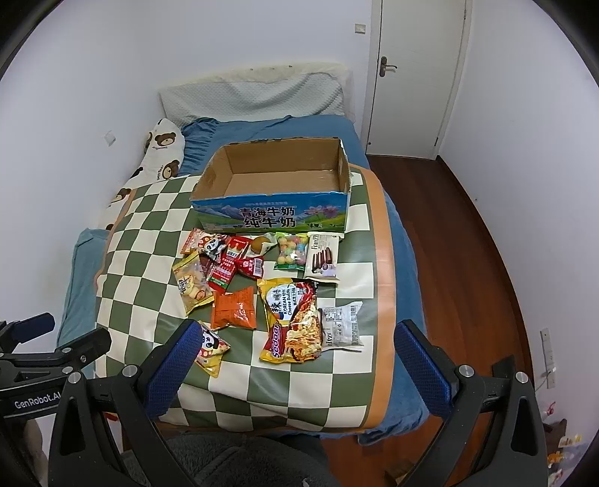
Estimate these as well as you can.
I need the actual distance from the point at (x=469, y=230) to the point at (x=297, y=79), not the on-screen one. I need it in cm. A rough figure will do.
Straight line: 179 cm.
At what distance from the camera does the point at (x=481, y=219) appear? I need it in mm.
That's 1506 mm.
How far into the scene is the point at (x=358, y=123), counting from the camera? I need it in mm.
Somewhere near 1741 mm.
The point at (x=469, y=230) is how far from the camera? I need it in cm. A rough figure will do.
The depth is 151 cm.
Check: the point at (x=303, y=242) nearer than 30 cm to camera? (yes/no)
no
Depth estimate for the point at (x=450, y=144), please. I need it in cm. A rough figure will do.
Estimated at 170 cm.
